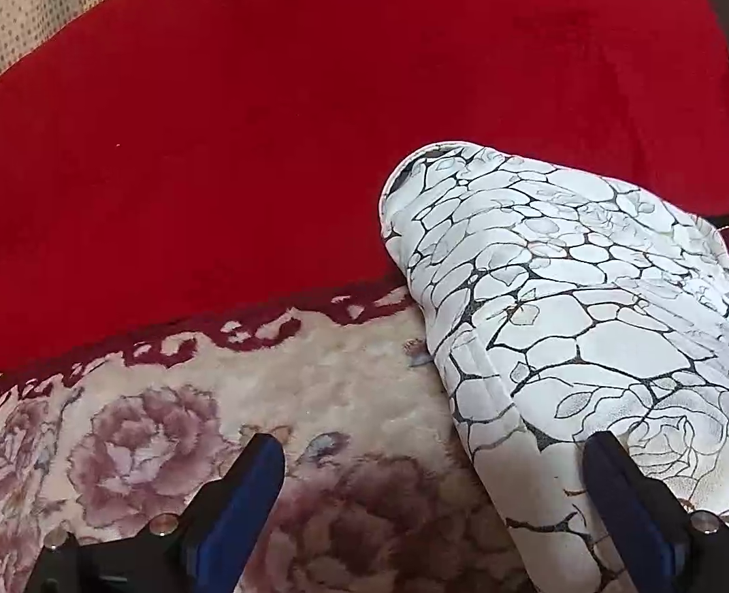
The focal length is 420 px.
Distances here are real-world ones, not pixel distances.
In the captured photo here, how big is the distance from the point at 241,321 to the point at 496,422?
27.2 cm

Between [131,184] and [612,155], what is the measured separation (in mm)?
541

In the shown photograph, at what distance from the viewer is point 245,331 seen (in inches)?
13.56

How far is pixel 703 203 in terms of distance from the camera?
0.363 metres

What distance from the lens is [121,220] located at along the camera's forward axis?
42.7 centimetres

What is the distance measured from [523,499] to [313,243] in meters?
0.329

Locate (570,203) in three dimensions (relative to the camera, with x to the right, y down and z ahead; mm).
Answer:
(118, -57, 218)

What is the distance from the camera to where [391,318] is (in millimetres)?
302

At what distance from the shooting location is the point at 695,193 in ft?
1.191

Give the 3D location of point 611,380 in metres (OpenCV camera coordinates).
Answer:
(0.085, 0.029, 0.124)

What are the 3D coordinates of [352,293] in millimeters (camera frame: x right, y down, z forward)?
(-10, -2, 350)

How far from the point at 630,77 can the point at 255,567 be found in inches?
22.51

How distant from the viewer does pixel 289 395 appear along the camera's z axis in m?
0.265

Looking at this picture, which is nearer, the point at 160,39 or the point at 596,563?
the point at 596,563

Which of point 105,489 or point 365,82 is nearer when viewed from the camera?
point 105,489

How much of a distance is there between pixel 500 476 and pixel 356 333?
183 mm

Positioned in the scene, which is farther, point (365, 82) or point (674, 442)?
point (365, 82)

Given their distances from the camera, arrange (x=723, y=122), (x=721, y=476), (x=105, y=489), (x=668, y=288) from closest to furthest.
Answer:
(x=721, y=476)
(x=668, y=288)
(x=105, y=489)
(x=723, y=122)

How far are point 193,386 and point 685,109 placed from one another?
1.996ft

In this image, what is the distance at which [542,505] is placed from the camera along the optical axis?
107 mm

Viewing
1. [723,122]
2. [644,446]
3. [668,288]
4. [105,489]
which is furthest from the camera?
[723,122]

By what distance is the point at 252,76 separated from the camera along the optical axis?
0.414 m

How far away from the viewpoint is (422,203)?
266mm
